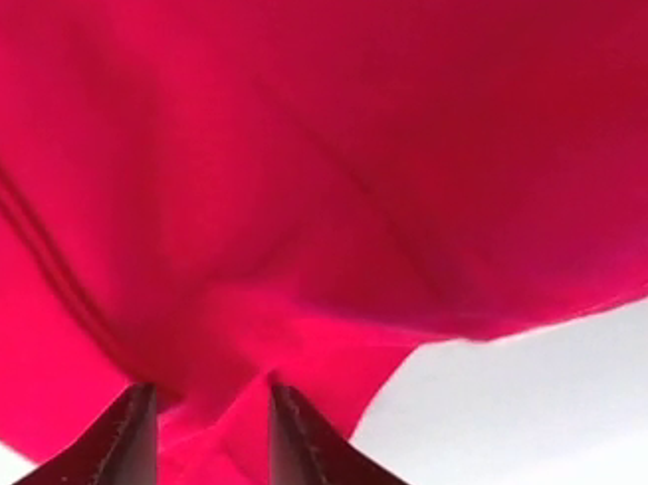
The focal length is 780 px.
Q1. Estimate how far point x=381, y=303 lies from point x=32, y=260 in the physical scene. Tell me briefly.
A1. The straight-line distance between point x=32, y=260 and point x=381, y=303 is 7.2 cm.

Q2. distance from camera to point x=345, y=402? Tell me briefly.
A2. Point x=345, y=402 is at a depth of 19.2 cm.

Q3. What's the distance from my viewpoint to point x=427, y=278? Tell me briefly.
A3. Along the camera's viewing axis, point x=427, y=278 is 15.7 cm out.

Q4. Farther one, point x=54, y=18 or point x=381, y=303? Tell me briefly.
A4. Between point x=54, y=18 and point x=381, y=303, the object deeper in the scene is point x=381, y=303.

